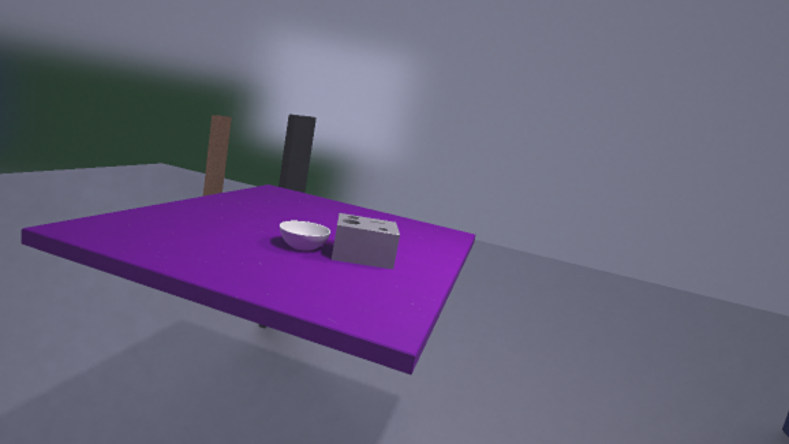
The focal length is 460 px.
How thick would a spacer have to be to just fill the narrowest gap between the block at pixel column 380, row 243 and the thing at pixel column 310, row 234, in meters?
0.011
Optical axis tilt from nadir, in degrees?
77
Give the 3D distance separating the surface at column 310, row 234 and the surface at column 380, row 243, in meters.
0.173
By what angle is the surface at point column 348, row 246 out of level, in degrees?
90
